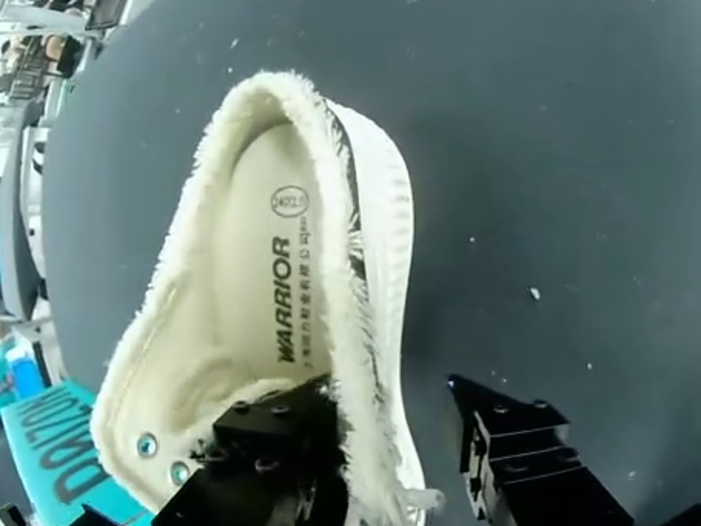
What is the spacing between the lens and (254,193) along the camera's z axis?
0.12m

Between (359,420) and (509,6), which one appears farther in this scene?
(509,6)

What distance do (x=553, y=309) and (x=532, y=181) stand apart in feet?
0.17

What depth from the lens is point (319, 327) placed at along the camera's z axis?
0.385ft

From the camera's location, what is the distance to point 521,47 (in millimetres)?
99

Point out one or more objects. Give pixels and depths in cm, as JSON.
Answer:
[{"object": "printed insole", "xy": [281, 287], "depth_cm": 11.9}, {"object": "shoe", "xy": [259, 333], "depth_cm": 12.1}]

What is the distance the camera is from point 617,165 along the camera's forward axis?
0.09m

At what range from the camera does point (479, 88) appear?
10.9cm

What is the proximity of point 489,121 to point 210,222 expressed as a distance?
4.37 inches

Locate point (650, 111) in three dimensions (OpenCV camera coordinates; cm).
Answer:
(12.1, -6.4, 8.0)

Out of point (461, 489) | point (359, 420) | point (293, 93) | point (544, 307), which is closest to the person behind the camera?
point (359, 420)

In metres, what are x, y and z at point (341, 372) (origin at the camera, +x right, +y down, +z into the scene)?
(-0.002, 0.025, 0.072)

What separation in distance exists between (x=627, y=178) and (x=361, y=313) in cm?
11.4

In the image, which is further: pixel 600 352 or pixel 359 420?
pixel 600 352

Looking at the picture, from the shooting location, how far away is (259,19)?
0.14m

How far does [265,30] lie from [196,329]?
0.510 ft

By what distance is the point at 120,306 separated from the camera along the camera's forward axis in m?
0.22

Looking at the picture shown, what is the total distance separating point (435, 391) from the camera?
0.13m
